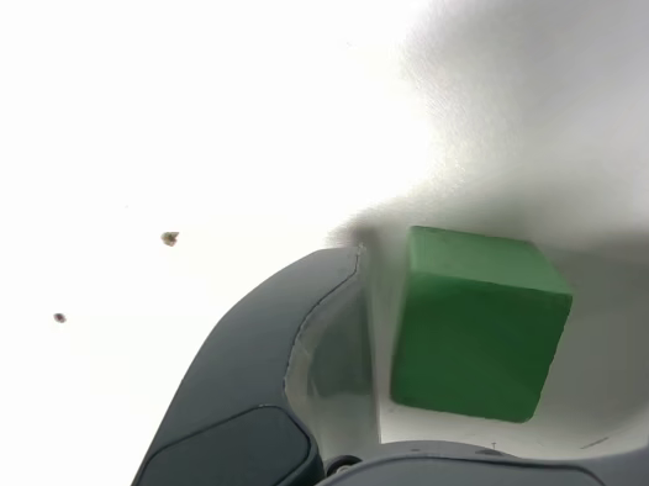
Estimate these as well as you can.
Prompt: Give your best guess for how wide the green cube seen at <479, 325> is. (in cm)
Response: about 4.1 centimetres

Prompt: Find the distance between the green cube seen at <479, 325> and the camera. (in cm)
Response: about 12.2 centimetres

